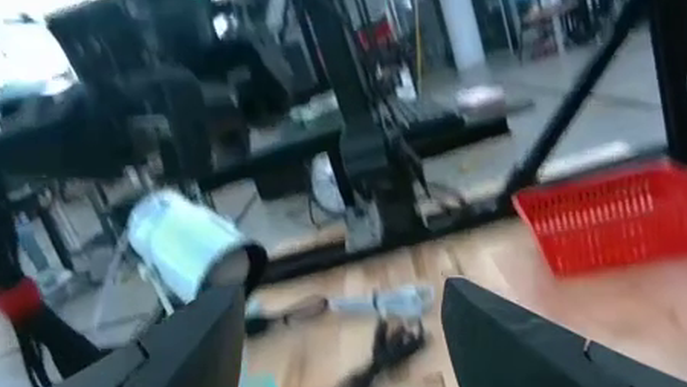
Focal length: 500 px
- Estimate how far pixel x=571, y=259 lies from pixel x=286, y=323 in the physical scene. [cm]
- Roughly 35.6cm.
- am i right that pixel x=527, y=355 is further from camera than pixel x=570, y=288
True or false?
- False.
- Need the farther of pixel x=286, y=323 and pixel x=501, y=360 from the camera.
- Pixel x=286, y=323.
